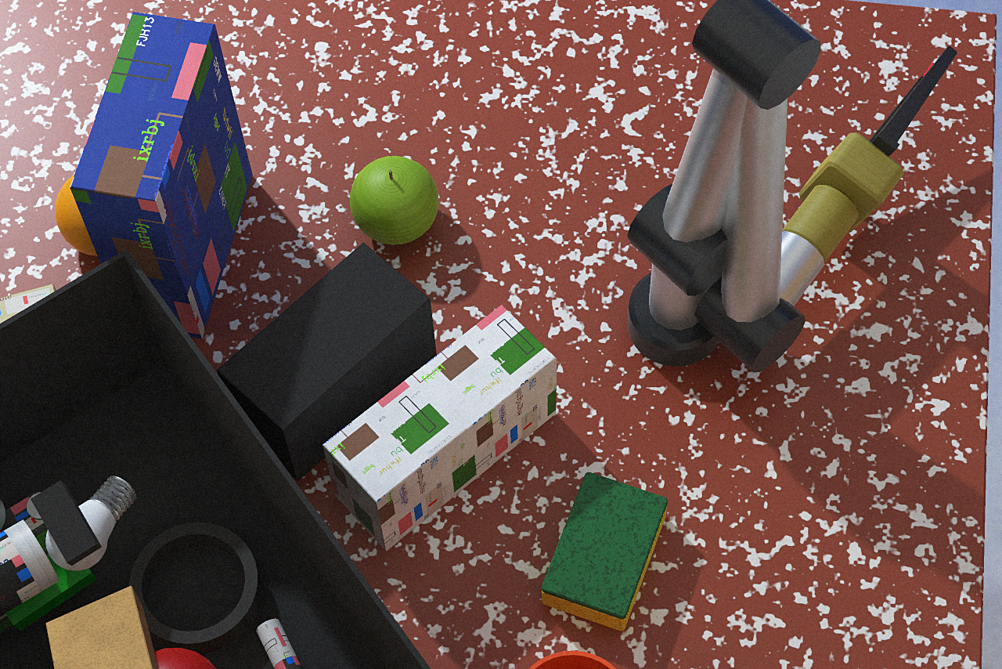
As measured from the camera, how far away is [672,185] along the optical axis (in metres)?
1.407

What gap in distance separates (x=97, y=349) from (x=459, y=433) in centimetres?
28.8

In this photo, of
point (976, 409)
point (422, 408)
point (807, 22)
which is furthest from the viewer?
point (807, 22)

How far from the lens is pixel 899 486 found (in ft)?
4.917

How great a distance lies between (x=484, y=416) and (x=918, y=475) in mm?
342

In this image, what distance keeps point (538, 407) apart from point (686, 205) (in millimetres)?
207

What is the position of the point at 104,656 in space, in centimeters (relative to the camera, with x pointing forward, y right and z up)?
(129.6, -26.1, -21.2)

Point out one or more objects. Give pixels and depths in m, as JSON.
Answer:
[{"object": "sponge", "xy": [604, 551], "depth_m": 1.446}]

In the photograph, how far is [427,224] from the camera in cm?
157.9

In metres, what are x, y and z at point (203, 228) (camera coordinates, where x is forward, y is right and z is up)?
(1.523, -0.230, 0.082)

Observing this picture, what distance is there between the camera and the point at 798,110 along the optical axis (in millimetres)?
1662

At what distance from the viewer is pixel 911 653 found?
143.7 cm

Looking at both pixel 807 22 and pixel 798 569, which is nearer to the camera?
pixel 798 569

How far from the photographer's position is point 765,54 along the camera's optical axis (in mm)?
1264

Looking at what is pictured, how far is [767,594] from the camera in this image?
146.1 centimetres

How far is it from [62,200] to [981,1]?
1.333 metres

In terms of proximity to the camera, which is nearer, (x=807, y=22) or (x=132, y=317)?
(x=132, y=317)

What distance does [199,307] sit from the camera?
1548mm
